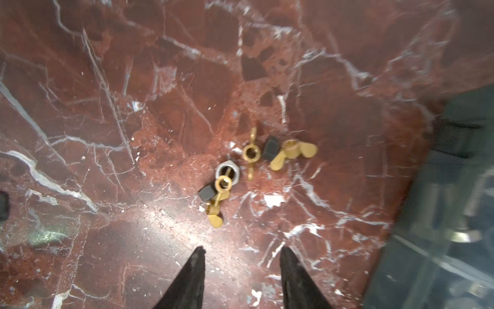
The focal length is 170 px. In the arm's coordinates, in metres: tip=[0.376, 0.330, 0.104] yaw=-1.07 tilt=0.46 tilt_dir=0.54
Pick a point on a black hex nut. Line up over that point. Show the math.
Black hex nut: at (271, 147)
Going straight down, the gripper lands at: (245, 205)
Error right in the image: about 0.025 m
Error up in the image: about 0.057 m
Image right, in the arm's axes = (cos(yaw), sin(yaw)) = (cos(-1.07), sin(-1.07)) = (0.480, -0.877)
Image up, in the arm's axes = (-sin(yaw), cos(yaw)) = (0.877, 0.480)
Move = error right * image right + error up * image up = 0.025 * (0.480, -0.877) + 0.057 * (0.877, 0.480) = (0.062, 0.005) m
Goal = tip + move = (0.376, 0.330) + (0.062, 0.005) = (0.438, 0.335) m
Length of the move = sqrt(0.062^2 + 0.005^2) = 0.062 m
Lined up to begin with (within 0.02 m)? 0.062 >= 0.02, so no
